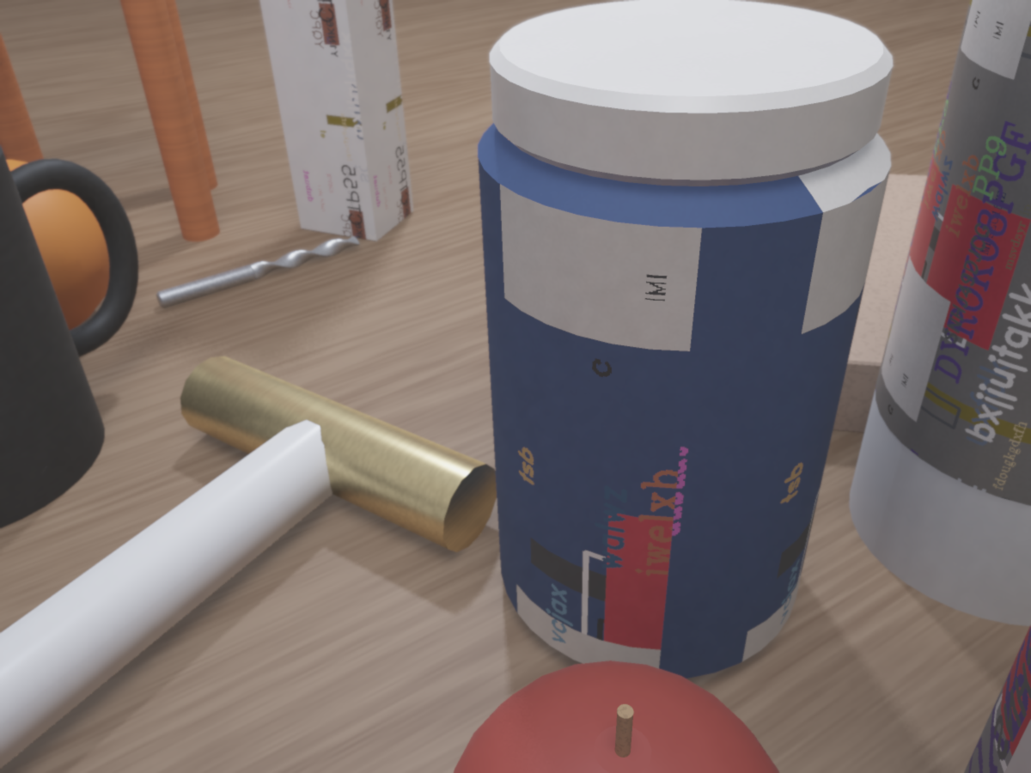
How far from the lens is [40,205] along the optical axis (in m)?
0.329

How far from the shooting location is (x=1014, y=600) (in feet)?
0.747

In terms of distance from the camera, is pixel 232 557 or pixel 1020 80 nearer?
pixel 1020 80

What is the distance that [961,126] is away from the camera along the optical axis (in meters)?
0.193

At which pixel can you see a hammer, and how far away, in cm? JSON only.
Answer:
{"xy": [229, 532], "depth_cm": 24.0}

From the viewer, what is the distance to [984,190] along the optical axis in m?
0.189

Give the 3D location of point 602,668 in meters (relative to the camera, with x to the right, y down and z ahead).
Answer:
(0.016, 0.051, 0.161)

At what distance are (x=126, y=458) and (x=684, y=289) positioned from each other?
221 mm

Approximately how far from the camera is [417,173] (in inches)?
19.82

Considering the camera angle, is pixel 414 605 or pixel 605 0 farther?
pixel 605 0

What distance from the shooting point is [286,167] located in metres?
0.518

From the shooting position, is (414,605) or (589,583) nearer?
(589,583)

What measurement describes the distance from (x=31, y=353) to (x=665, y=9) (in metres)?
0.204

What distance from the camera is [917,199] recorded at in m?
0.386

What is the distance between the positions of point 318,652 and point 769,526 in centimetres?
12.0

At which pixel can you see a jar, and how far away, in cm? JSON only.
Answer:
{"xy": [672, 312], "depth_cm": 15.7}

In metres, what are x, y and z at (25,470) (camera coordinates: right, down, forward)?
(-0.149, 0.026, 0.272)

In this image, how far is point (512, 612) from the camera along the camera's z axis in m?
0.240

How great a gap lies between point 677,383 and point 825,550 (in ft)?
0.388
